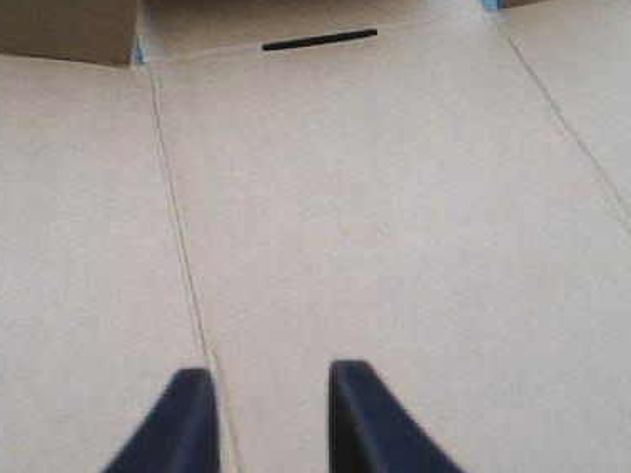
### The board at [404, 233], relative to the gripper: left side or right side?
From the hand's current position, the board at [404, 233] is to the right.

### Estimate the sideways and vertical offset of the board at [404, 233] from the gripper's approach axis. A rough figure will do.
Aligning the claw with the board at [404, 233] in the gripper's own frame takes 0.06 metres to the right and 0.06 metres down.

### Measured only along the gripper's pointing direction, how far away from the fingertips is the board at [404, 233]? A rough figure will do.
In the pointing direction, the distance still to close between the jaws and the board at [404, 233] is 0.21 metres.

